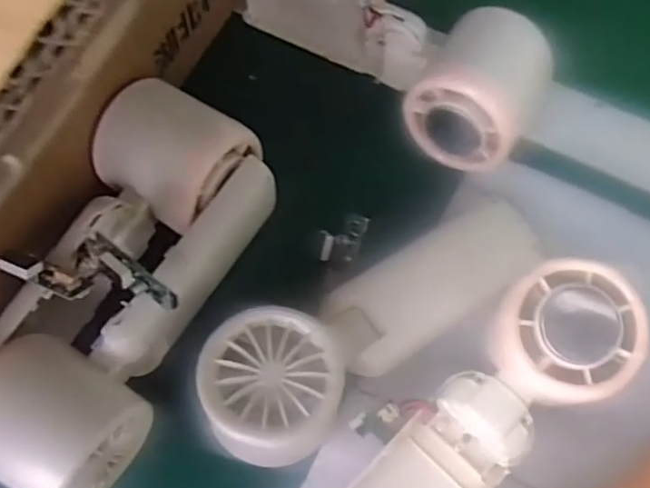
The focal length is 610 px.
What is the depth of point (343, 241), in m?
0.28
